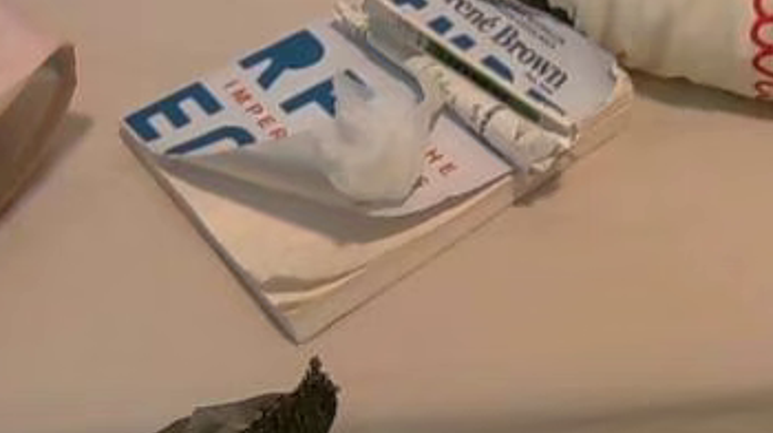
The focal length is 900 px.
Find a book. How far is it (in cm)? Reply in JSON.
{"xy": [330, 157], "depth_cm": 39.7}
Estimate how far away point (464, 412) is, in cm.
38.6
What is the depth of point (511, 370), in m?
0.388
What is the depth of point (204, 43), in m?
0.452
